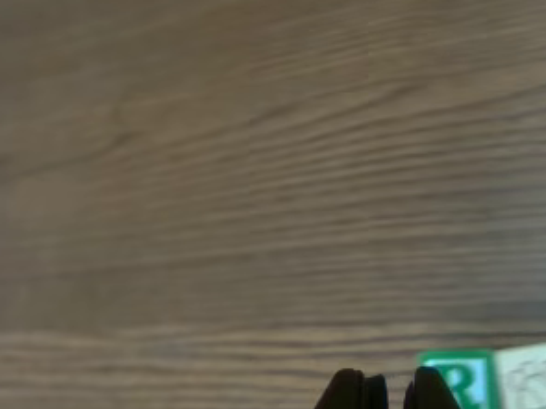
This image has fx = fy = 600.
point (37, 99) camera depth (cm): 45
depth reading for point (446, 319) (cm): 26
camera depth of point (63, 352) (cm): 36
